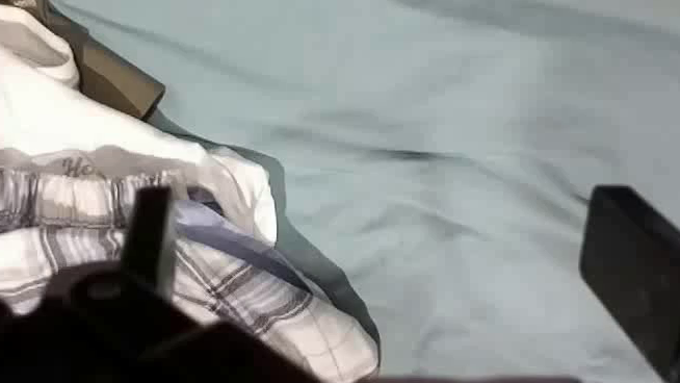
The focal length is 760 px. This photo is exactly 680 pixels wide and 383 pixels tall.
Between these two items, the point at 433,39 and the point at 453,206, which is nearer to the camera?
the point at 433,39

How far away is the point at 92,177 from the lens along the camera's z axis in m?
0.585

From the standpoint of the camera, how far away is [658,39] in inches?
21.32

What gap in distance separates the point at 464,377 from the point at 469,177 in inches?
7.63

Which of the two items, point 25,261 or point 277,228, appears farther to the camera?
point 277,228

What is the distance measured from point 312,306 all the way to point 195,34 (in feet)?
0.773

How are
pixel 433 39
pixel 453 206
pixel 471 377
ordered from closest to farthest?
pixel 433 39, pixel 453 206, pixel 471 377

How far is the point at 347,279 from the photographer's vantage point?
2.206 feet

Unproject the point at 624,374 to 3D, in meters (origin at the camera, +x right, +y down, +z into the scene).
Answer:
(0.228, 0.148, 0.670)

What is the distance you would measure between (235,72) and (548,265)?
0.957ft

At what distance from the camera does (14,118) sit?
0.582m

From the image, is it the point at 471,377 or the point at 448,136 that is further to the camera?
the point at 471,377

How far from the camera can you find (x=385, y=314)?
683mm

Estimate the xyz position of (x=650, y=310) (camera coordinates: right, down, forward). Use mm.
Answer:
(54, 21, 145)

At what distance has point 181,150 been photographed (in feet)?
1.997

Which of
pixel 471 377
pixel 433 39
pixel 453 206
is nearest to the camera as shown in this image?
pixel 433 39

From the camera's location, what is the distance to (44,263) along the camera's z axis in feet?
1.864

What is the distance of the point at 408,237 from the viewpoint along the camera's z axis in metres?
0.645

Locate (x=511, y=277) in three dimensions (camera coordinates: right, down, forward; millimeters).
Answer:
(136, 68, 646)

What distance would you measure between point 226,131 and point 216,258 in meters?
0.107

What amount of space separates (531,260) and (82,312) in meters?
0.561

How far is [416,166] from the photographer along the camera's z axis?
24.17 inches
